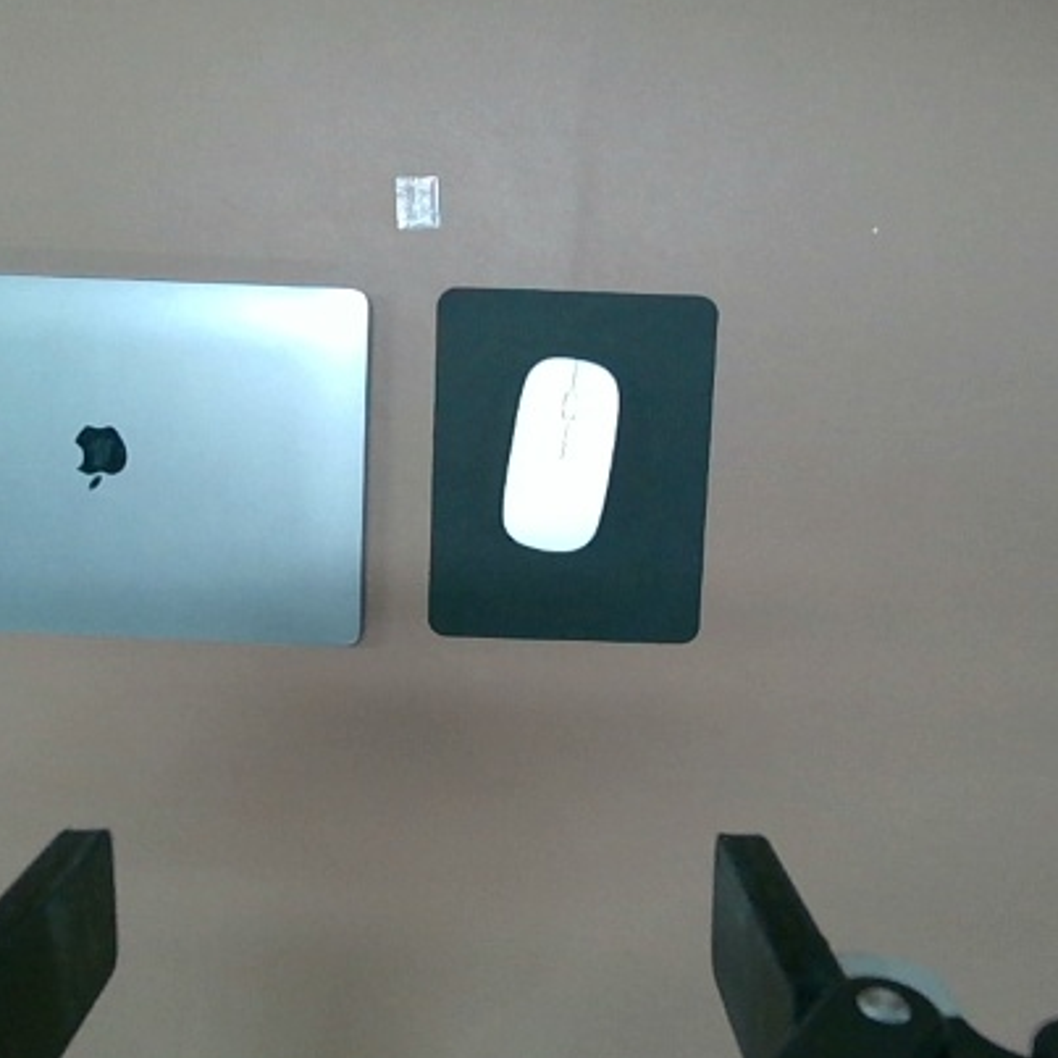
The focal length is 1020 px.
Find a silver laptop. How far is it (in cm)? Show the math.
Pixel: (90, 455)
Edge pixels: (96, 633), (110, 281)
Apparent size = √((110 - 96)² + (633 - 281)²) = 352 px
True size ≈ 20.8 cm
Depth = focal length × true size / apparent size = 1020 × 20.8 / 352 = 60.3 cm
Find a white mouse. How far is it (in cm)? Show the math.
Pixel: (568, 397)
Edge pixels: (546, 551), (576, 361)
Apparent size = √((576 - 546)² + (551 - 361)²) = 192 px
True size ≈ 11.4 cm
Depth = focal length × true size / apparent size = 1020 × 11.4 / 192 = 60.6 cm
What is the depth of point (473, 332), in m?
0.595
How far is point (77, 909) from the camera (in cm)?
13.8
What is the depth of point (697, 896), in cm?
63.7
